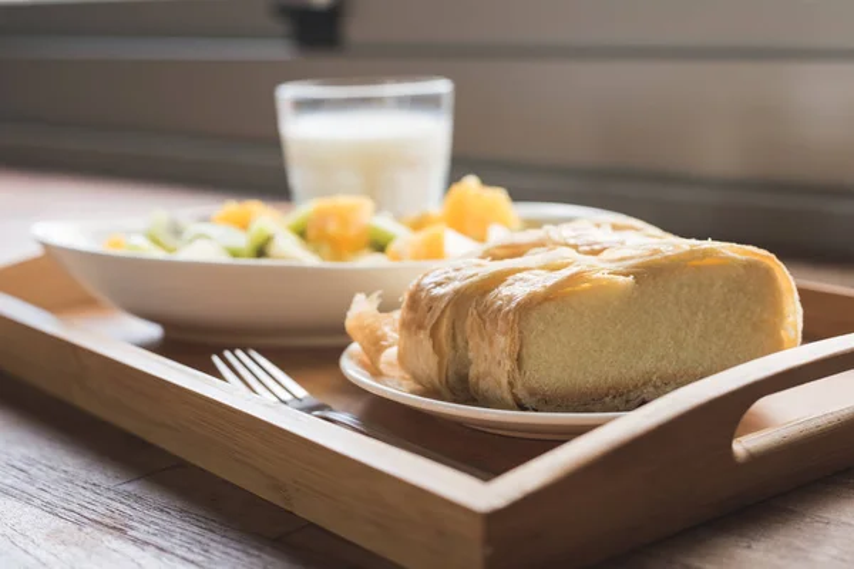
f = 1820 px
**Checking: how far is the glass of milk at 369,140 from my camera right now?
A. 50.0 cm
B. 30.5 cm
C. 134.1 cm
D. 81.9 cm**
D.

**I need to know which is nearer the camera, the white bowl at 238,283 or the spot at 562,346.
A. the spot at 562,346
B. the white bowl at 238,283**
A.

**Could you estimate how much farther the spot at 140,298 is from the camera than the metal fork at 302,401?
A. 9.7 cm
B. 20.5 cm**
A.

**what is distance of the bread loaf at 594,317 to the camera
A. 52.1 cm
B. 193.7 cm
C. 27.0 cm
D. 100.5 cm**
A.

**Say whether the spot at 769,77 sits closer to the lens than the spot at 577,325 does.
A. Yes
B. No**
B.

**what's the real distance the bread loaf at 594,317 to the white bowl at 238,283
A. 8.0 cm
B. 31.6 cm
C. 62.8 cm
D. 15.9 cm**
D.

